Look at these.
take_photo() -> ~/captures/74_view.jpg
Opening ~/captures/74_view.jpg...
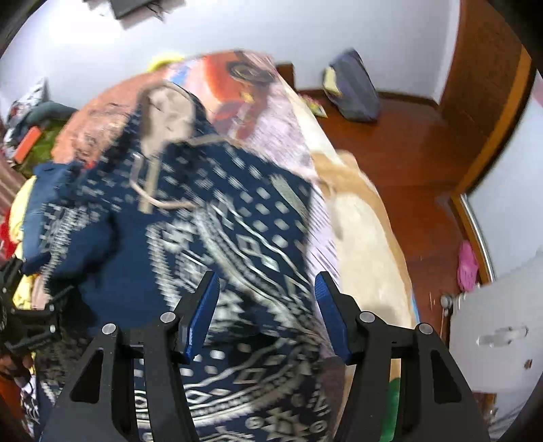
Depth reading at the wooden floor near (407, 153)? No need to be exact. Estimated at 96 centimetres.
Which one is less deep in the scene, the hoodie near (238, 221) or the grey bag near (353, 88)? It looks like the hoodie is nearer.
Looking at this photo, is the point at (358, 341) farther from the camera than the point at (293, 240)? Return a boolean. false
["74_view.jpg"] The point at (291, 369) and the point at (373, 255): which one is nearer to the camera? The point at (291, 369), by the look of it.
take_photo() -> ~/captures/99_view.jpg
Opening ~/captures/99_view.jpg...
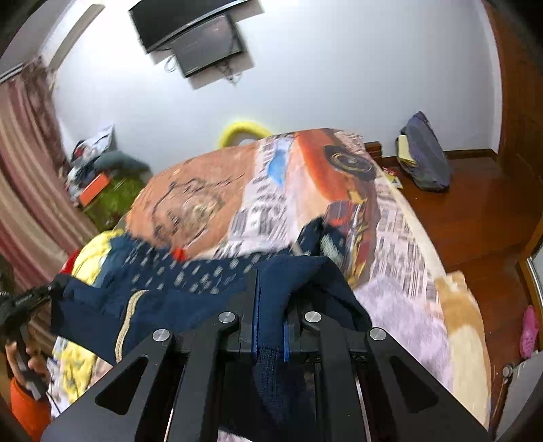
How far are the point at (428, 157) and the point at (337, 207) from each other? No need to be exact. I'd say 101 centimetres.
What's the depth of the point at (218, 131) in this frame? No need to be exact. Its depth is about 129 centimetres.
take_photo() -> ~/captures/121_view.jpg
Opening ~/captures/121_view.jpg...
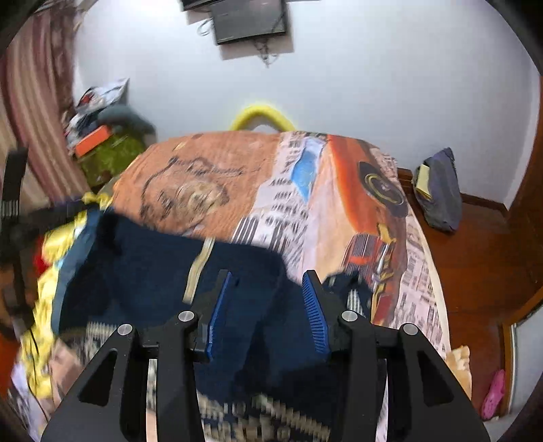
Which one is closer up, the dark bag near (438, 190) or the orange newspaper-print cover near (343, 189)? Closer: the orange newspaper-print cover
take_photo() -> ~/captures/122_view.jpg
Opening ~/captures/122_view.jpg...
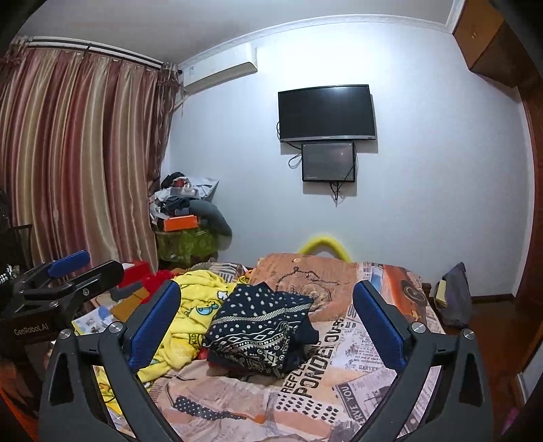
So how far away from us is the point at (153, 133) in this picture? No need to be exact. 183 centimetres or so.
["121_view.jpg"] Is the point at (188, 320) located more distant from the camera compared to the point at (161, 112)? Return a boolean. false
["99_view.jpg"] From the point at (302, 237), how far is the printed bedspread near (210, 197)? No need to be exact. The distance is about 37 centimetres.
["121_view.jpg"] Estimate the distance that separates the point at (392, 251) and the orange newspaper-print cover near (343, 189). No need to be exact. About 16 centimetres apart.
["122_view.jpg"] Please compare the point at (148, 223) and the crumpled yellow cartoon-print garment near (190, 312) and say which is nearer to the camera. The crumpled yellow cartoon-print garment near (190, 312), it seems.
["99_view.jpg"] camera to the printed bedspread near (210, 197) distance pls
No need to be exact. The camera is 57 centimetres from the printed bedspread near (210, 197).
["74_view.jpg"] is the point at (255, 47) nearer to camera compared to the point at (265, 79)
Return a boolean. false
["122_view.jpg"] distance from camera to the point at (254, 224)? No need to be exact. 184 centimetres from the camera.
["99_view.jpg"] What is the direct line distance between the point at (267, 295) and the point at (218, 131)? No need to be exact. It comes to 140 centimetres.
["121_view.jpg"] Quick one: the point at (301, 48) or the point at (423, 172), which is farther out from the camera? That's the point at (423, 172).
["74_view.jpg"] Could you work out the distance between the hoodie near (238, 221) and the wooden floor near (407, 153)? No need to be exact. approx 121 centimetres
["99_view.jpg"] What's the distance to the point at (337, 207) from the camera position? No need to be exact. Estimated at 42 centimetres.
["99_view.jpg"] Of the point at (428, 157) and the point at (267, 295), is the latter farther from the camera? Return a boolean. false
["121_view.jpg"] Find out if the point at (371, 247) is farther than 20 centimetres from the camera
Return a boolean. true
